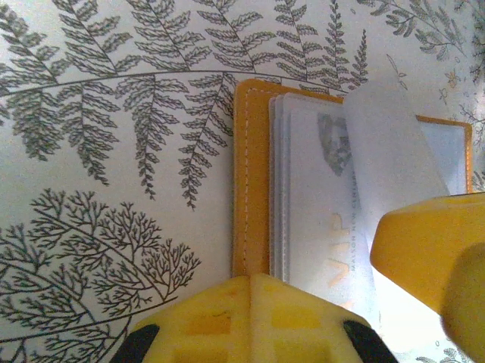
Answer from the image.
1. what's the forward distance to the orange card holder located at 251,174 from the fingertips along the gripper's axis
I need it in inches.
0.7 inches
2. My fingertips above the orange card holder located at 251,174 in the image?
no
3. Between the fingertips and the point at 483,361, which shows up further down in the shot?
the point at 483,361
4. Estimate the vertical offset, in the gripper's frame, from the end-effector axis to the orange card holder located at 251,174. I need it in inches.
up: 1.3 inches
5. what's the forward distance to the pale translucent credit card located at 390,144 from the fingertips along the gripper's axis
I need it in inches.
1.3 inches
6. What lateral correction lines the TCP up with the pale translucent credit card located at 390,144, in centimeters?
right: 5.1 centimeters
